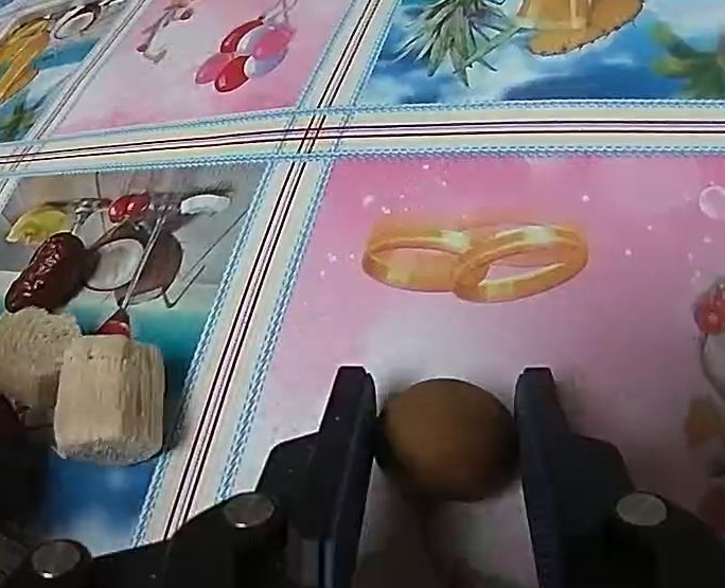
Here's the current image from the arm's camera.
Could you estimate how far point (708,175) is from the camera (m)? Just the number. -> 0.144
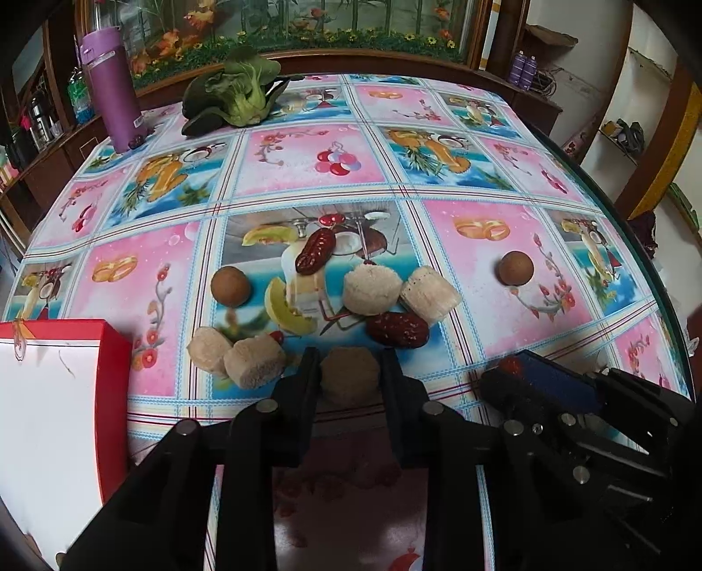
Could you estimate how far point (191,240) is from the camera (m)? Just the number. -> 0.166
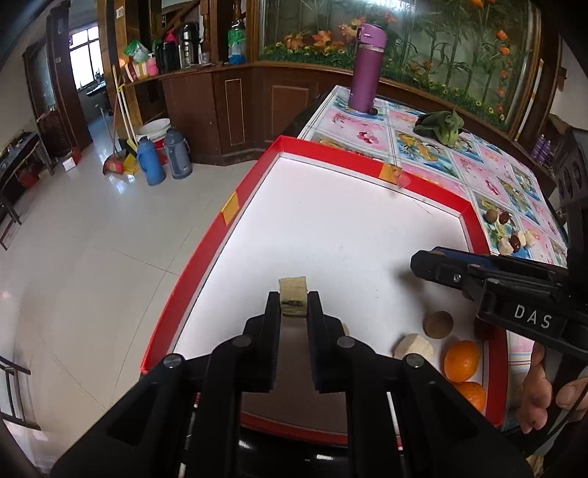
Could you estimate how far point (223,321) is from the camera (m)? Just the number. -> 0.142
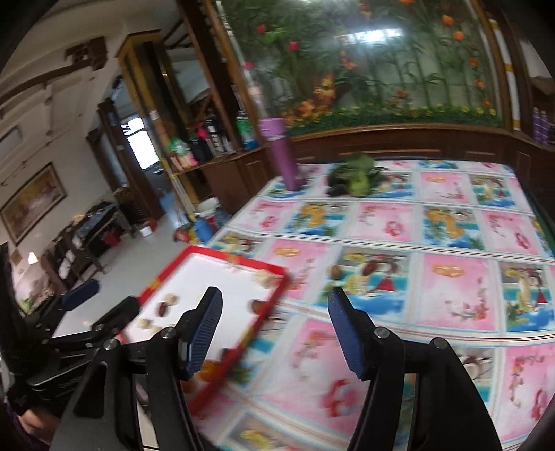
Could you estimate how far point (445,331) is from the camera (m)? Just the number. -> 0.176
